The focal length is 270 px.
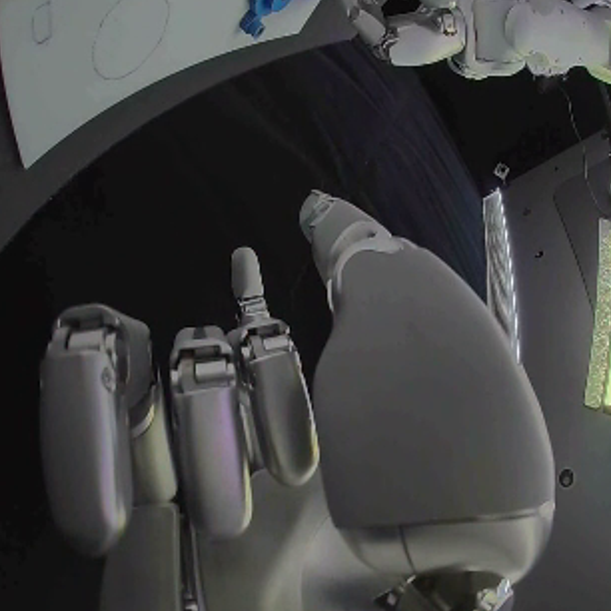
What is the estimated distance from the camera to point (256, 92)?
36.6 centimetres

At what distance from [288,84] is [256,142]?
5.76 inches

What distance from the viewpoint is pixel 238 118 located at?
339 mm

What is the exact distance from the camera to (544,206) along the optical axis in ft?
6.286

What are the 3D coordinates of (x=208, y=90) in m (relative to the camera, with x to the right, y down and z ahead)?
(-0.130, -0.223, 0.297)

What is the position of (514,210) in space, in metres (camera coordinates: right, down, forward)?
(2.246, -0.827, 2.287)

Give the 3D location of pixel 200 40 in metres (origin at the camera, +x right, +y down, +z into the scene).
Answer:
(-0.105, -0.202, 0.200)

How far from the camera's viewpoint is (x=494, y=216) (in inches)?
99.72

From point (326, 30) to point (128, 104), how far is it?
0.490 meters

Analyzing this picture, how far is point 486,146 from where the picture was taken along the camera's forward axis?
234.5 cm

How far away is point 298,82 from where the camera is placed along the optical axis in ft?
1.464

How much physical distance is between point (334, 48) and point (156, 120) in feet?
1.797

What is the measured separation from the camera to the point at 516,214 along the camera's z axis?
2242 millimetres

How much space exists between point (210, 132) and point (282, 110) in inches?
6.27

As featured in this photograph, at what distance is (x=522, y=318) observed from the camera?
1.684 meters

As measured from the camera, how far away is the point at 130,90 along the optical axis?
176 millimetres
